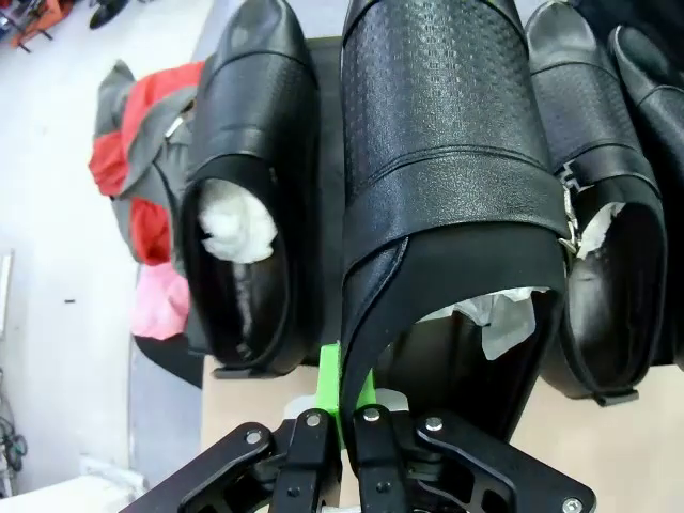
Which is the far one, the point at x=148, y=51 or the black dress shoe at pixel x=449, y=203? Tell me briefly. The point at x=148, y=51, by depth.
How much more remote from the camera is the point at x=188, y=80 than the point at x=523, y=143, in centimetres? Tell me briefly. It's 45 centimeters farther away.
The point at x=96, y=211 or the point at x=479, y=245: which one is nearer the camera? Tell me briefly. The point at x=479, y=245, by the look of it.
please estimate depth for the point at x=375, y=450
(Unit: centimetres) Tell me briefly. About 9 centimeters.
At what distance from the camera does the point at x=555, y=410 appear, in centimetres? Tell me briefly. The depth is 30 centimeters.
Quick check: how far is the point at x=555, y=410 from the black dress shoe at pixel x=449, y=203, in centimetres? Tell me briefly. Somewhere around 30 centimeters.
